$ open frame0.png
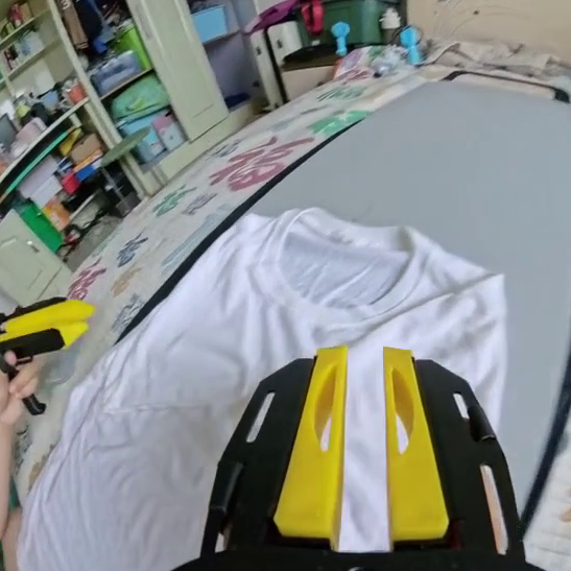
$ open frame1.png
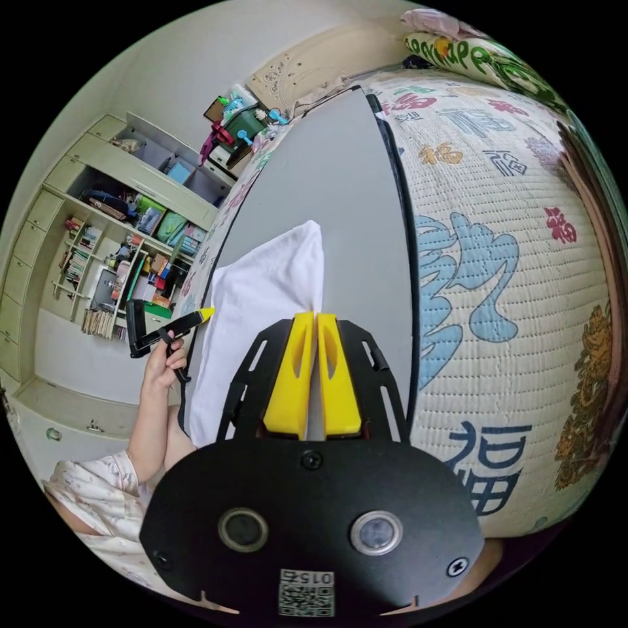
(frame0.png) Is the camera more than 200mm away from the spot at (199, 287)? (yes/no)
Yes.

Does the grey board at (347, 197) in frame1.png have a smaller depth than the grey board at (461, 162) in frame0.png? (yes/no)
Yes.

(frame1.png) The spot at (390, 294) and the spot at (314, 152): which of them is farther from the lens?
spot at (314, 152)

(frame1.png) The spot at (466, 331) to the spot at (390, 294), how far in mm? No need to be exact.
82

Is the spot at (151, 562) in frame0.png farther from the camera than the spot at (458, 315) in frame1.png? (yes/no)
Yes.

